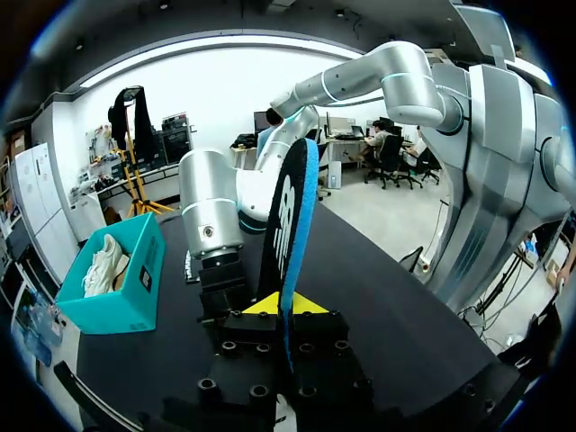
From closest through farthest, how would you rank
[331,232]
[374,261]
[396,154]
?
[374,261]
[331,232]
[396,154]

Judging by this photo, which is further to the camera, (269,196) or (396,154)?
(396,154)

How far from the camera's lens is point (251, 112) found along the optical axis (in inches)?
102.35

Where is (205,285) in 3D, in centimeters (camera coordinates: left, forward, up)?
(11.8, 24.9, -9.5)

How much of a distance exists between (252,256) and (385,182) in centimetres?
341.5

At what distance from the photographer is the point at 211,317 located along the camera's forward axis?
266 millimetres

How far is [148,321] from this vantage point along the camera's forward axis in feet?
0.975

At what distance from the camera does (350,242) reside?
1.891 ft

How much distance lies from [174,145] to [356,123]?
337.2 centimetres

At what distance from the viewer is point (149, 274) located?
394 mm

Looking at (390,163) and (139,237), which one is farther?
(390,163)

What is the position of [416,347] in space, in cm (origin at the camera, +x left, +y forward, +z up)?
(-26.6, 25.5, -26.1)

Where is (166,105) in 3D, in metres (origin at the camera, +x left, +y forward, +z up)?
(1.769, 1.996, 1.687)

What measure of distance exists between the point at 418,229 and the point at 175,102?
370.6cm

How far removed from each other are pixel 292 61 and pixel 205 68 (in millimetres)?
1456

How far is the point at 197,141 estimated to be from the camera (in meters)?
2.459

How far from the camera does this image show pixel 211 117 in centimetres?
238.2

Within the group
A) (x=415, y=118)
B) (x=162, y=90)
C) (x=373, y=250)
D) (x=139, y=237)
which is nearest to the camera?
(x=415, y=118)

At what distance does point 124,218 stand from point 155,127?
1454mm

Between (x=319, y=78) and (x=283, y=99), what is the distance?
0.503 ft

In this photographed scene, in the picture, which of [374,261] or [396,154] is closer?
[374,261]

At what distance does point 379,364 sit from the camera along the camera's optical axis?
24.9 cm

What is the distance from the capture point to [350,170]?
12.347 ft
